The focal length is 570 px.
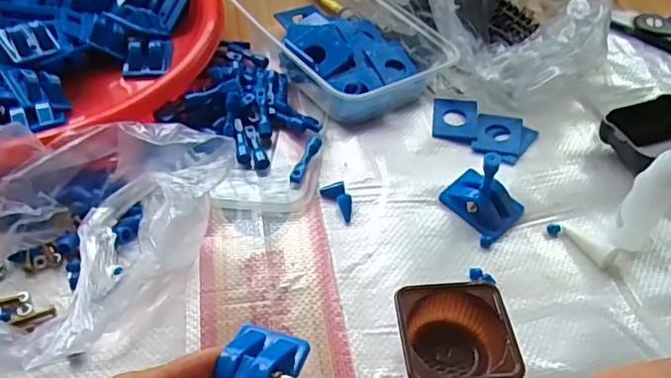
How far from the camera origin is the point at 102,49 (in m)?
0.435

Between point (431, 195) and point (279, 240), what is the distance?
102mm

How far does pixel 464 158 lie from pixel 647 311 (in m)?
0.143

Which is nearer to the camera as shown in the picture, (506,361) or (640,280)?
(506,361)

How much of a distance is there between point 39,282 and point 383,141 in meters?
0.232

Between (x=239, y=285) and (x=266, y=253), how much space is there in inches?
1.02

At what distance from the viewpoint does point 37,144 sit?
1.071ft

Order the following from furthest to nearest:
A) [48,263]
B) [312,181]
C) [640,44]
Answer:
[640,44]
[312,181]
[48,263]

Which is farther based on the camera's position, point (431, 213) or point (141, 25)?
point (141, 25)

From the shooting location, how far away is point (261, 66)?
445mm

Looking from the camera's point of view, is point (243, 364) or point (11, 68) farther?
point (11, 68)

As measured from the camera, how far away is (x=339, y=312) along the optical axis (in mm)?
305

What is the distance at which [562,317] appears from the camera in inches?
12.16

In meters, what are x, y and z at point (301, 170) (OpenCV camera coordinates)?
(-0.022, -0.012, 0.366)

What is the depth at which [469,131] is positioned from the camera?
411 millimetres

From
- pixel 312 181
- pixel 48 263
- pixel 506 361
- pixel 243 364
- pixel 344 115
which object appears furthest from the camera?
pixel 344 115

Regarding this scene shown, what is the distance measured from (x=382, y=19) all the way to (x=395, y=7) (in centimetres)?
1.5

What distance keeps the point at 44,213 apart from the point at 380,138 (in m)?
0.218

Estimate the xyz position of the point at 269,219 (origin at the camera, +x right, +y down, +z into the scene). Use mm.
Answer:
(-40, 19, 351)

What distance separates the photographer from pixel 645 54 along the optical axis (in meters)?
0.491

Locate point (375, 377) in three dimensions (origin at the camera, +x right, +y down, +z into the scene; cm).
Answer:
(2.0, 9.3, 28.2)

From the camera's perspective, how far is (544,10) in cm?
50.5

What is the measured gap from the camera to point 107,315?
0.806ft
